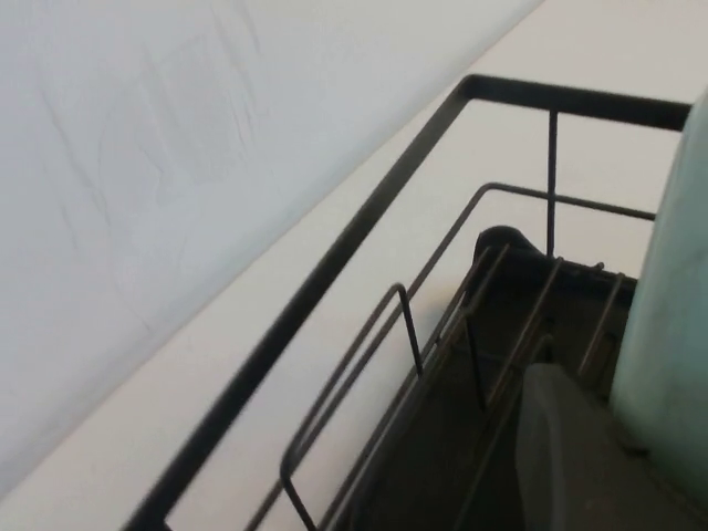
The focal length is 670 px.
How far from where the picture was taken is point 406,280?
1.550ft

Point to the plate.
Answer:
[674, 322]

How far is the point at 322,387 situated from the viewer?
42.8 cm

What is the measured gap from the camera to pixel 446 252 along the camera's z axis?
473mm

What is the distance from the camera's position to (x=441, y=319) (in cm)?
42.3

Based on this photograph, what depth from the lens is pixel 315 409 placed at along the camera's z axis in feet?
1.323
